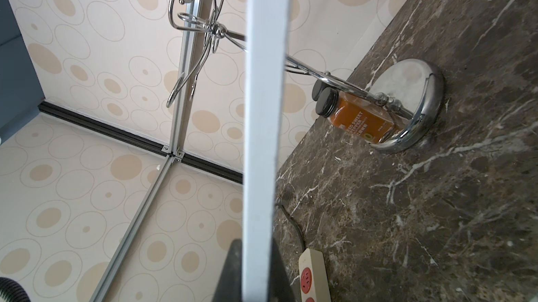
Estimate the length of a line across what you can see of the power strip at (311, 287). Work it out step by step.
Physical size ≈ 4.7 cm
Endpoints: (301, 289), (328, 285)
Apparent size = √((328 - 301)² + (289 - 285)²) = 27 px
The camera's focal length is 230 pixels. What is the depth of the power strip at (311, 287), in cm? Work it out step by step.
Distance = focal length × physical size / apparent size = 230 × 4.7 / 27 = 40.0 cm
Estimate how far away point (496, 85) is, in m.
0.24
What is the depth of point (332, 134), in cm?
56.0
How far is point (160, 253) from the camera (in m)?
0.73
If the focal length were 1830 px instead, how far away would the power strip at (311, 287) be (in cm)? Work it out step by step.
Distance = focal length × physical size / apparent size = 1830 × 4.7 / 27 = 318.6 cm
